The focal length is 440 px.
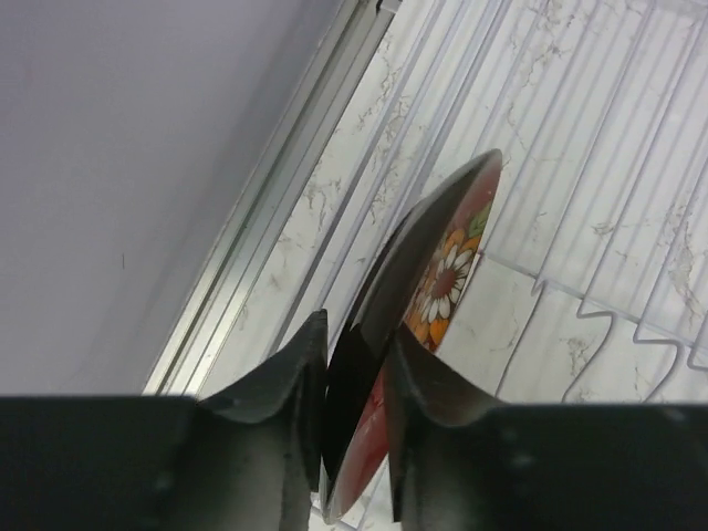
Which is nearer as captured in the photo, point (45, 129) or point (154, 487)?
point (154, 487)

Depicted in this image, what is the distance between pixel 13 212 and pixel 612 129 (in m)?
0.312

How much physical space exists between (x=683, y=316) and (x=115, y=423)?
304 millimetres

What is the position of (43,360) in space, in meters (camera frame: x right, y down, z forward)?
(-0.154, 0.045, 0.208)

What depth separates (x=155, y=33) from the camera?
181 mm

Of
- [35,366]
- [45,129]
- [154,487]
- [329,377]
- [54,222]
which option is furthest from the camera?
[35,366]

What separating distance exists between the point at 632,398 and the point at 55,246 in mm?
309

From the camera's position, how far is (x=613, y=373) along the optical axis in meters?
0.253

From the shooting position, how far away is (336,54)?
30.6 centimetres

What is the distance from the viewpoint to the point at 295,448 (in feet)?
0.221

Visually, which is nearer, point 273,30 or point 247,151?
point 273,30

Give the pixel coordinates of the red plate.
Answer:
(448, 264)

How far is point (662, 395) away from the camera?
0.817ft

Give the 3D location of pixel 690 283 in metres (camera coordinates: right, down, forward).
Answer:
(0.196, 0.010, 0.254)

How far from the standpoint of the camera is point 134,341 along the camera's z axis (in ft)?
0.899

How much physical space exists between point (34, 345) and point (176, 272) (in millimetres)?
97

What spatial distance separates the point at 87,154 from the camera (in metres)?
0.177

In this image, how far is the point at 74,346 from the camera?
0.737 feet
